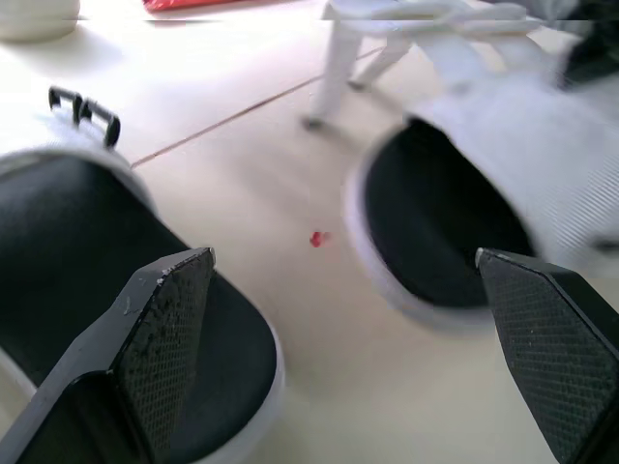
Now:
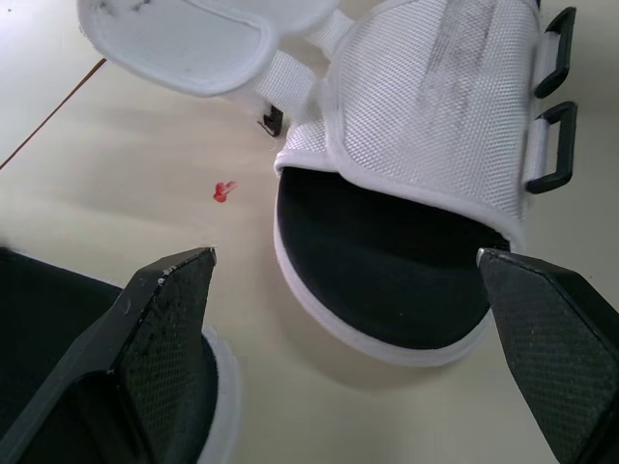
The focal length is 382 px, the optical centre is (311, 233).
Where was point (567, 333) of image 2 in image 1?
on the gripper
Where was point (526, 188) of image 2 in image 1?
hidden
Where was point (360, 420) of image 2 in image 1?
out of view
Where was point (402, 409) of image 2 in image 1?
out of view
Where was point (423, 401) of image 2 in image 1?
out of view
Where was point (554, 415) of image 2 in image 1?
on the gripper
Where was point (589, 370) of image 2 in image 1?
on the gripper
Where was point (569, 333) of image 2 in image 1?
on the gripper
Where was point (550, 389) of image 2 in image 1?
on the gripper
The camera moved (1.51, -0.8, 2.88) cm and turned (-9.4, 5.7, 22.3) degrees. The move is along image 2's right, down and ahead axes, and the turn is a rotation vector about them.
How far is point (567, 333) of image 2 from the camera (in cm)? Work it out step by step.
Same point in image 1: it moves with the camera, so can't triangulate
Estimated depth ~ 6.5 cm
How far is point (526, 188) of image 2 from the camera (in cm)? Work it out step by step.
Same point in image 1: hidden, so can't triangulate
Estimated depth ~ 13.8 cm
